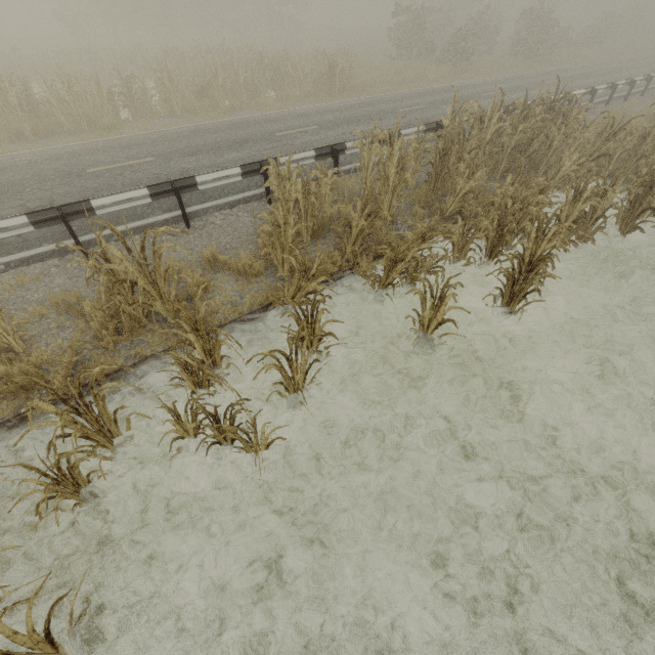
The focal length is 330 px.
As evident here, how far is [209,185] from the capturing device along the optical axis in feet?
23.5

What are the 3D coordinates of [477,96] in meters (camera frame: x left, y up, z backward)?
(-7.27, 11.19, -15.88)

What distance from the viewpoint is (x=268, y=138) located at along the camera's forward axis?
11.0m

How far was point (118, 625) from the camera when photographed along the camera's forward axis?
317 cm

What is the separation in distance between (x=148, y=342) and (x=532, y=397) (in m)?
5.87

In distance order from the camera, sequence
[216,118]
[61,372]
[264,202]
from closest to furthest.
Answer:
[61,372] < [264,202] < [216,118]

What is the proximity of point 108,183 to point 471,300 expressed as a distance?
359 inches

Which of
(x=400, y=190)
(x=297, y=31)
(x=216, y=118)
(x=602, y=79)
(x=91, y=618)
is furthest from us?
(x=297, y=31)

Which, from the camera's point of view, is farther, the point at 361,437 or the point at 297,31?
the point at 297,31

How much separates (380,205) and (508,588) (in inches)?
267

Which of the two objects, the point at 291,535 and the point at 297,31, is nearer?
the point at 291,535

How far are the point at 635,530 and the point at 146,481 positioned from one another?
229 inches

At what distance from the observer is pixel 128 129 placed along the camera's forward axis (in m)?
12.9

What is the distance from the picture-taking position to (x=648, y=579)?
135 inches

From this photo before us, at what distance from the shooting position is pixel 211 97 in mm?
16312

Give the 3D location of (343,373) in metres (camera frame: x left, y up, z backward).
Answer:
(-0.26, -0.74, -5.34)

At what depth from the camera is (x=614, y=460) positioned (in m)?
4.32

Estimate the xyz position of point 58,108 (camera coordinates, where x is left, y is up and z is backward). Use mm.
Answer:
(9978, 8116, -12164)

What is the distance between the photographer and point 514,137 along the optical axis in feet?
27.6

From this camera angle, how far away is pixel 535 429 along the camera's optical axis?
463 cm

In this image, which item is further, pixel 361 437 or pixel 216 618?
pixel 361 437

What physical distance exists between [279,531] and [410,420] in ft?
7.36
